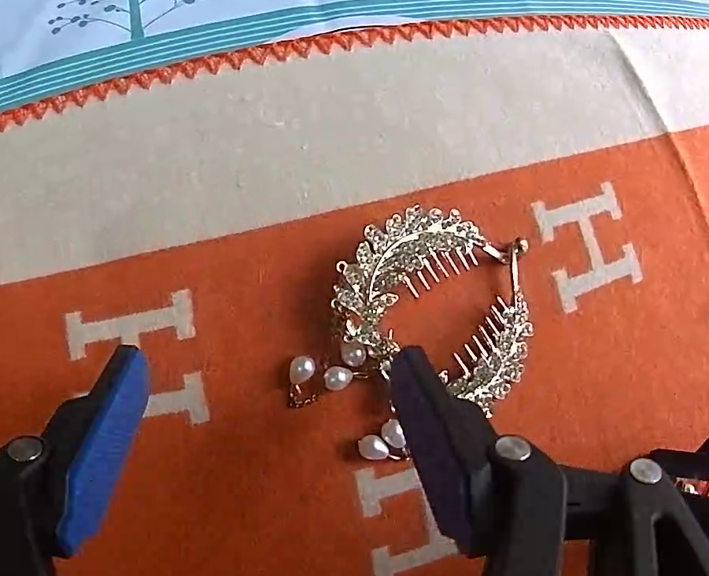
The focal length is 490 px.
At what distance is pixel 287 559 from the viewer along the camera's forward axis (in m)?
0.14

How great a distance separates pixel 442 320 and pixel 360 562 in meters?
0.09

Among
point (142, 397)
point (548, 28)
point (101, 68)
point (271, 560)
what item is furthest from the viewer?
point (548, 28)

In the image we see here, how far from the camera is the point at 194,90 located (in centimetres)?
17.2

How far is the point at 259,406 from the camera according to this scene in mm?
149

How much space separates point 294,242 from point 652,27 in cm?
25.8

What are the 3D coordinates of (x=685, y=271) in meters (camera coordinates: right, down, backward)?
(0.153, -0.001, -0.184)

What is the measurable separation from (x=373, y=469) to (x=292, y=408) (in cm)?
3.3

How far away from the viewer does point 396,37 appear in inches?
7.52

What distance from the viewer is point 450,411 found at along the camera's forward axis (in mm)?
97

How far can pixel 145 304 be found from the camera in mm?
151

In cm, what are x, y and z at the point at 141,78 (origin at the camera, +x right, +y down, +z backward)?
(-8.6, -8.5, -17.0)

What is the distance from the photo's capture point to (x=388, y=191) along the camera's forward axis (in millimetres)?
172

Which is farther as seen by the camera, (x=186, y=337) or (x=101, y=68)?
(x=101, y=68)

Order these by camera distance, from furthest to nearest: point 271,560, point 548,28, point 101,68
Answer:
point 548,28 → point 101,68 → point 271,560

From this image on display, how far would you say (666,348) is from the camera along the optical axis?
174 mm

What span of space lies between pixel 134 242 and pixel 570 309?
0.16 m

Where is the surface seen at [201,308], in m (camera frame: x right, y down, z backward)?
(-0.050, 0.007, -0.153)

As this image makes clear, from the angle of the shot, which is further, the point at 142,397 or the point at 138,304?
the point at 138,304

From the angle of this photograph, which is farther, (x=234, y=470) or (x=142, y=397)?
(x=234, y=470)

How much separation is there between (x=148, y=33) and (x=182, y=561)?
0.21 metres

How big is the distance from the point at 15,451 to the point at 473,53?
218mm

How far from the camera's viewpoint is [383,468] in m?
0.15
